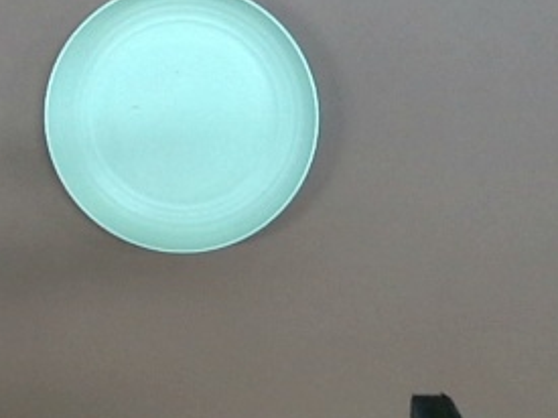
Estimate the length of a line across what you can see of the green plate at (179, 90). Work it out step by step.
Real span ≈ 22.3 cm
Opposite edges: (45, 117), (317, 117)
Span in pixels = 317 − 45 = 272 px
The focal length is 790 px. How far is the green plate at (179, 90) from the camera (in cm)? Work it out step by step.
Depth = focal length × real span ÷ span in pixels = 790 × 22.3 ÷ 272 = 64.8 cm
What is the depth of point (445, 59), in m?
0.649
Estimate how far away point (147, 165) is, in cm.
66.1
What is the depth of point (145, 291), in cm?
68.4
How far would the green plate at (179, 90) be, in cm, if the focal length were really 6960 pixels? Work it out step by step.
Depth = focal length × real span ÷ span in pixels = 6960 × 22.3 ÷ 272 = 570.6 cm
